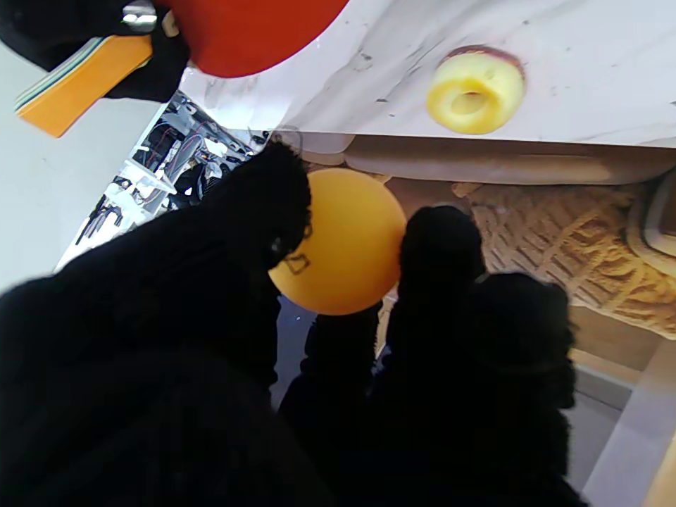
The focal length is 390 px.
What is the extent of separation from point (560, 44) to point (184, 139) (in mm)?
3157

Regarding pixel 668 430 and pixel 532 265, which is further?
pixel 532 265

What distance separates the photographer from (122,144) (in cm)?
99.3

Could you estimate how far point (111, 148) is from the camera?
3.175 feet

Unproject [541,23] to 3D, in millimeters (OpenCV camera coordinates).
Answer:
(156, -178, 318)

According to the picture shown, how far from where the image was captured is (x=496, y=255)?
1.715ft

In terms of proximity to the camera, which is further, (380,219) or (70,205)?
(70,205)

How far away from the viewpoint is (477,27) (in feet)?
1.132

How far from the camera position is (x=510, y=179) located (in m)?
0.558

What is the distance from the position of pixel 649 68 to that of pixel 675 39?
2.9 centimetres

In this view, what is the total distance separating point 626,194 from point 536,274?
13.2cm

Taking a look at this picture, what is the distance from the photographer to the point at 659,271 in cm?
41.8

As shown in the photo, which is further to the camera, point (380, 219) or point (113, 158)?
point (113, 158)

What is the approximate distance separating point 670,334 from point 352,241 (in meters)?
0.410

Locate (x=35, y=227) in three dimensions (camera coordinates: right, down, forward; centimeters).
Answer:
(-74.3, -6.5, 85.8)

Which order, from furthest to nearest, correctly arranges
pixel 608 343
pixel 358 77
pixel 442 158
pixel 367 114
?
pixel 442 158 > pixel 367 114 > pixel 358 77 > pixel 608 343

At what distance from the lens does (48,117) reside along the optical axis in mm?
207

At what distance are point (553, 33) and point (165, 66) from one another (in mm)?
294

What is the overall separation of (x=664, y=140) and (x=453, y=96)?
0.185 m

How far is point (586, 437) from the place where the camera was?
37.9cm

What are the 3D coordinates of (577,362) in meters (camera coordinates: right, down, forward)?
(0.237, 0.110, 0.413)

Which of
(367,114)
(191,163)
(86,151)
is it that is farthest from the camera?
(191,163)

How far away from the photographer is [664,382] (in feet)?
1.212
